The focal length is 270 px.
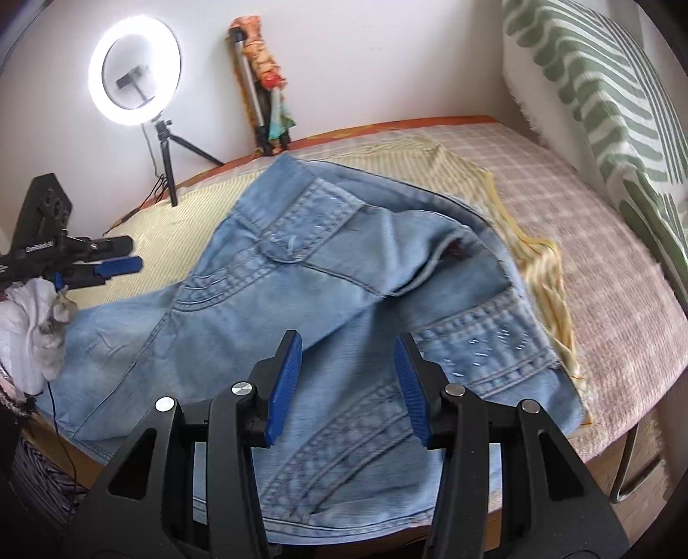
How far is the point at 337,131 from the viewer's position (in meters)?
0.544

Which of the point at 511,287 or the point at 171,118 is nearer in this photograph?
the point at 511,287

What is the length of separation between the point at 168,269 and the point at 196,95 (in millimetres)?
422

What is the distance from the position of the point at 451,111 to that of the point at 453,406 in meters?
0.656

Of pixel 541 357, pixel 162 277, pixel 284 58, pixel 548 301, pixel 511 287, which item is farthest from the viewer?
pixel 284 58

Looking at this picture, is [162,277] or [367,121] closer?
[162,277]

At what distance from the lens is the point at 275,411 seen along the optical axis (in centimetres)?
6.8

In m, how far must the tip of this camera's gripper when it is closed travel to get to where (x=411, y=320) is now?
0.040

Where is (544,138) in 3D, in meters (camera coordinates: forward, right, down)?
(0.349, 0.380, -0.258)

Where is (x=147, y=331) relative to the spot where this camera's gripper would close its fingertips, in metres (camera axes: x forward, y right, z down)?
(0.043, -0.166, 0.012)

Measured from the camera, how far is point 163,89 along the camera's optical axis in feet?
1.106

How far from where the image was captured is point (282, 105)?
44.0 cm

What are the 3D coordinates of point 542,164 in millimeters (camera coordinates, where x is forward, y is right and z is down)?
(331, 338, -187)

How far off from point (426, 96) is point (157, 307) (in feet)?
2.076

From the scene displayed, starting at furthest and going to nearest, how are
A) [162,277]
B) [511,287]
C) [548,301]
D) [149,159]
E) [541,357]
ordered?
1. [149,159]
2. [162,277]
3. [548,301]
4. [511,287]
5. [541,357]

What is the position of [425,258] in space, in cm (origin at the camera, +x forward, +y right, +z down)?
(15.2, 4.8, -0.9)

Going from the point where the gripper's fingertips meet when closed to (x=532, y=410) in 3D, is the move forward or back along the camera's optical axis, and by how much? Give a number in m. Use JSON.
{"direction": "back", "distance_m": 0.075}

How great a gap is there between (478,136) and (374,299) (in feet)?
1.512

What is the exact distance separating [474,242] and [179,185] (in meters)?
0.711

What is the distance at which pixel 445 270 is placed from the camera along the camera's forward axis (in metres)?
0.150

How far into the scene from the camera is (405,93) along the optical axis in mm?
483

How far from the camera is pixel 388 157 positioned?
393 millimetres

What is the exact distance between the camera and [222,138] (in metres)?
0.527

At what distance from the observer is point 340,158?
42.6 cm

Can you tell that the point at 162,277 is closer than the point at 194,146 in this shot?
Yes

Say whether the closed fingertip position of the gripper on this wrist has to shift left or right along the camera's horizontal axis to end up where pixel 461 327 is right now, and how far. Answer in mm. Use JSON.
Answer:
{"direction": "right", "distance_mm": 61}

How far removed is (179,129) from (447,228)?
2.149ft
